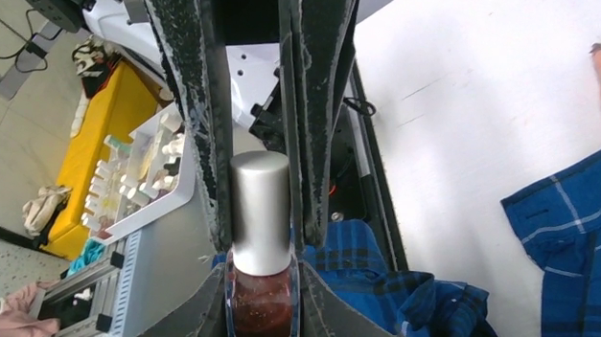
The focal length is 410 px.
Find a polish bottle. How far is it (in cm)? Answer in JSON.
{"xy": [262, 290], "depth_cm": 11.1}
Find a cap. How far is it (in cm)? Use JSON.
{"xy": [259, 168], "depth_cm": 9.9}
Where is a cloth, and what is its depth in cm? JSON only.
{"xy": [592, 216], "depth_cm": 31.5}
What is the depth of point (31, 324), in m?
0.81
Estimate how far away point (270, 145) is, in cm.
47.2
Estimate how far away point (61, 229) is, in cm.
227.2
